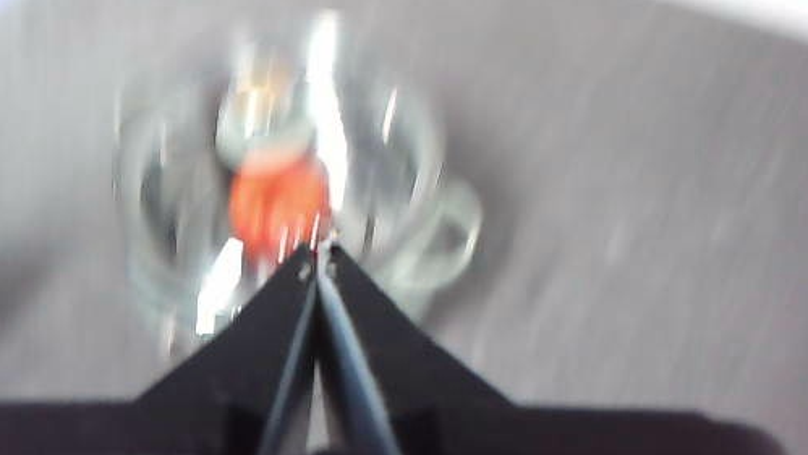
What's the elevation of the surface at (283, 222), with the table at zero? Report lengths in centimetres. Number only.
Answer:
9.6
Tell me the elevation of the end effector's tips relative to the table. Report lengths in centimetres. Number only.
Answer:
41.8
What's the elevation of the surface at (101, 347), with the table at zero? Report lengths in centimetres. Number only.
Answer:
0.0
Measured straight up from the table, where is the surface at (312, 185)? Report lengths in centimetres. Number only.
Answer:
10.0
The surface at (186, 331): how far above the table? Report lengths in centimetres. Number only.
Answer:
9.8
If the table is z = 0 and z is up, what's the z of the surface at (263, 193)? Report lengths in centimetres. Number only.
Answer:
10.2
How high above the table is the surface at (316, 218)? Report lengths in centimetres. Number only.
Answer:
9.3
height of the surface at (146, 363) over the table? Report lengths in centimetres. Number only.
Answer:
0.0
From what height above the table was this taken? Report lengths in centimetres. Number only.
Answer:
53.5
